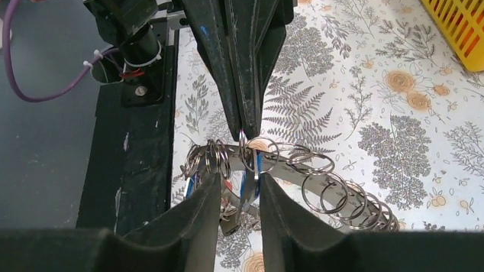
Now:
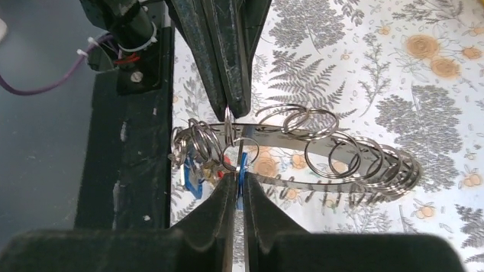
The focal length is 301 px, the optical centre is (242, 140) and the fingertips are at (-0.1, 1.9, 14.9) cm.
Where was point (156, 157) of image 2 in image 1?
[156, 167]
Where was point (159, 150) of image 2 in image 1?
[160, 161]
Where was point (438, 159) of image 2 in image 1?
[410, 181]
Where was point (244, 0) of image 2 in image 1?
[260, 47]
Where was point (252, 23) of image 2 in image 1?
[265, 62]
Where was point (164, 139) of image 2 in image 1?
[165, 151]
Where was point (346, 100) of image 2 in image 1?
[333, 124]
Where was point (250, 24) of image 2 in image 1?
[264, 63]
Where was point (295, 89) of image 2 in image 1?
[287, 111]
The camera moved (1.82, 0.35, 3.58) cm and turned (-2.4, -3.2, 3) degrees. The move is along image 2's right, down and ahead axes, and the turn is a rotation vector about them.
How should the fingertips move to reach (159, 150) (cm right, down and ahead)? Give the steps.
In image 1: (160, 161)
Lens distortion: small
Corrected for the turn = (160, 161) rotated by (2.4, 3.2, -3) degrees = (179, 152)
Shift in x = 179 − 159 = 20 px
Pixels from centre = 179 − 242 = -63 px
Depth = (focal length × move right − pixels from centre × move ahead) / shift = (301 × 1.82 − (-63) × 3.58) / 20 = (547.82 − (-225.54)) / 20 = 773.36 / 20 = 38.7 cm
Right of the camera = (x − centre x) × depth / focal length = (159 − 242) × 38.7 / 301 = -10.7 cm
Down from the camera = (y − centre y) × depth / focal length = (150 − 140) × 38.7 / 301 = 1.3 cm
Offset = (right, down, depth) − fingertips = (-10.7, 1.3, 38.7) − (-0.1, 1.9, 14.9) = (-10.6, -0.6, 23.8) cm
Would the fingertips close on that exact spot? no
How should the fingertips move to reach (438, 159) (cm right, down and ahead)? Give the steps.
In image 1: (410, 181)
Lens distortion: small
Corrected for the turn = (410, 181) rotated by (2.4, 3.2, -3) degrees = (434, 160)
Shift in x = 434 − 438 = -4 px, too small to triangulate
Depth by eye ≈ 31.3 cm
Right of the camera ≈ 20.7 cm
Down from the camera ≈ 1.9 cm
Offset = (right, down, depth) − fingertips = (20.7, 1.9, 31.3) − (-0.1, 1.9, 14.9) = (20.8, 0.0, 16.4) cm
Would the fingertips close on that exact spot? no
